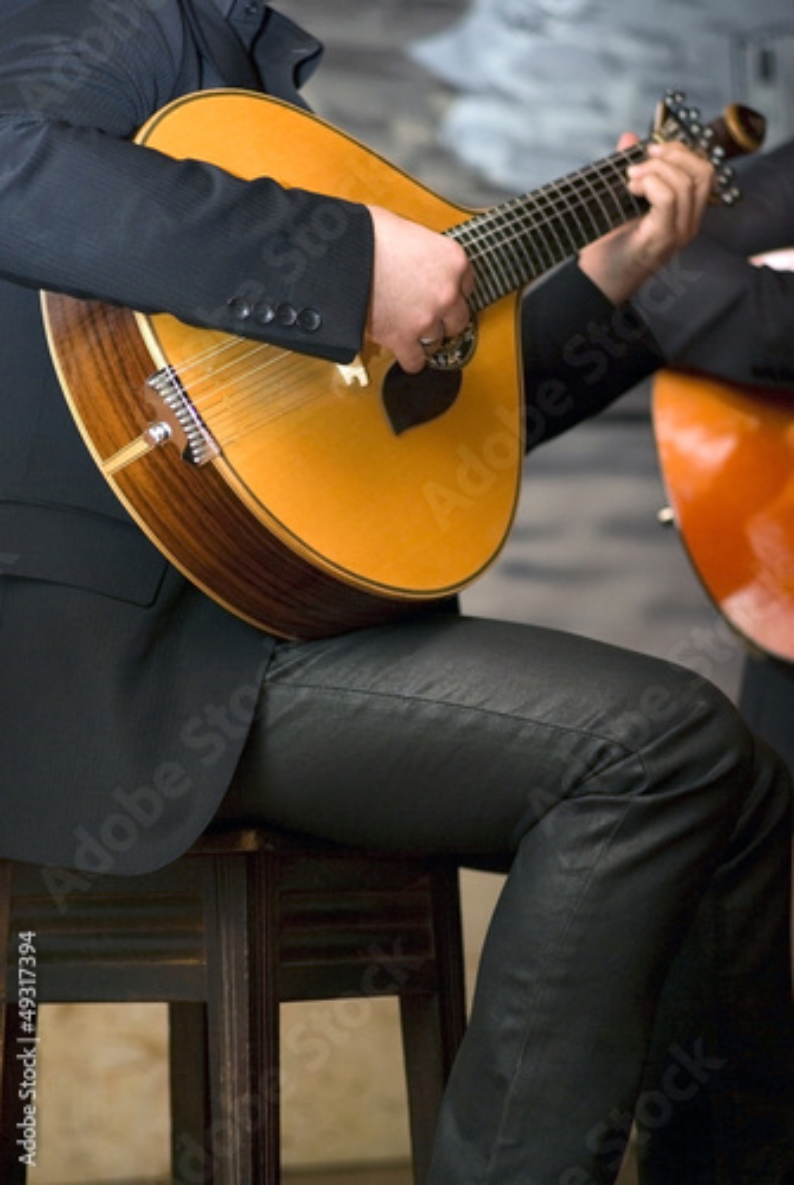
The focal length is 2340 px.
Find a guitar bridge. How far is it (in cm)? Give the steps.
Position in the image: (183, 418)
Edge pixels: (159, 370), (207, 460)
Apparent span = sqrt((207 - 159)**2 + (460 - 370)**2) = 102 px
Real span ~ 7.6 cm
Distance = focal length * real span / apparent span = 2340 * 7.6 / 102 = 174.4 cm
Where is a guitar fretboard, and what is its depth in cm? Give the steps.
Position in the image: (546, 226)
Edge pixels: (475, 268), (645, 148)
Apparent span = sqrt((645 - 475)**2 + (268 - 148)**2) = 208 px
Real span ~ 18.0 cm
Distance = focal length * real span / apparent span = 2340 * 18.0 / 208 = 202.5 cm
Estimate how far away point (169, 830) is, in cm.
175.7
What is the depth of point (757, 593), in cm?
237.8
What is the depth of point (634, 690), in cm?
174.7
